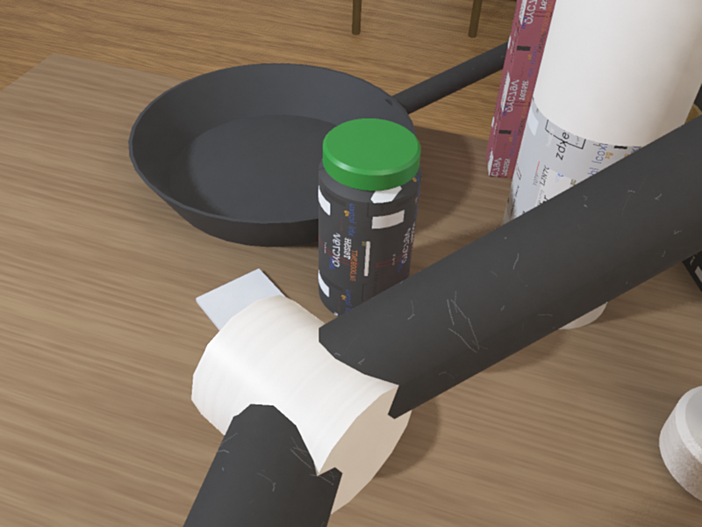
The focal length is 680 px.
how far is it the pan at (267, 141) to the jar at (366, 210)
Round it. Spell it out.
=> twenty-six centimetres
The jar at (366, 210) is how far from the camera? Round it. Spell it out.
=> forty-one centimetres
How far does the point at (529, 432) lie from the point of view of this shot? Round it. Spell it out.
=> forty-two centimetres
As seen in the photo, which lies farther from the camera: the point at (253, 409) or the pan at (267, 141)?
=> the pan at (267, 141)
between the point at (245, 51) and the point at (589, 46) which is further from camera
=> the point at (245, 51)
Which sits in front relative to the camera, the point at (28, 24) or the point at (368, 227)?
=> the point at (368, 227)
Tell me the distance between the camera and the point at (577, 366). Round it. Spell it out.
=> forty-six centimetres
